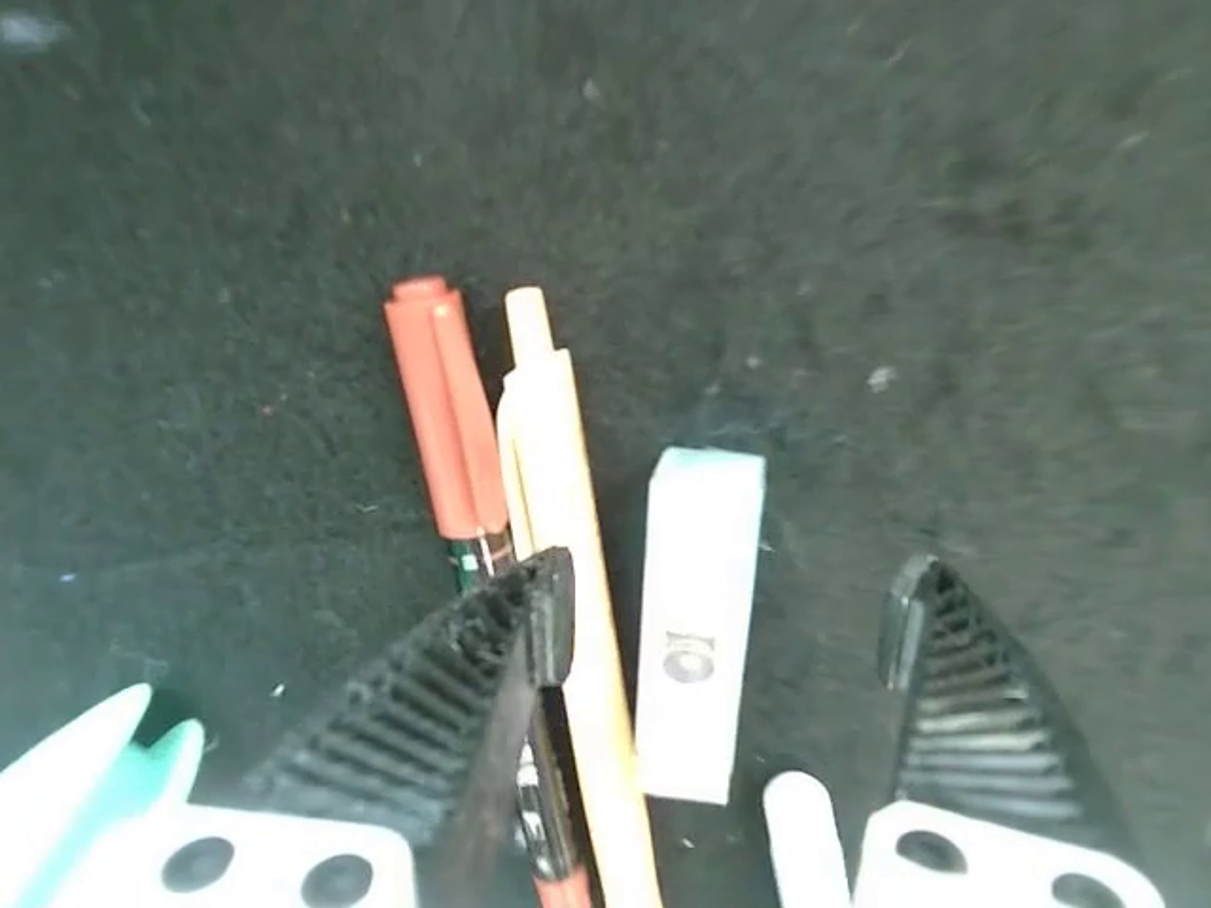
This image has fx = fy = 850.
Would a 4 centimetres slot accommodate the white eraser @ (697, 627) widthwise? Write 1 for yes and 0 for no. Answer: 1
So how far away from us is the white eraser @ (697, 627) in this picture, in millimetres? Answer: 149 millimetres
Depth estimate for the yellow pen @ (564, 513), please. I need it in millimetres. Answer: 141 millimetres
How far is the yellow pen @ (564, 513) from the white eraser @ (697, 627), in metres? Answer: 0.032 metres
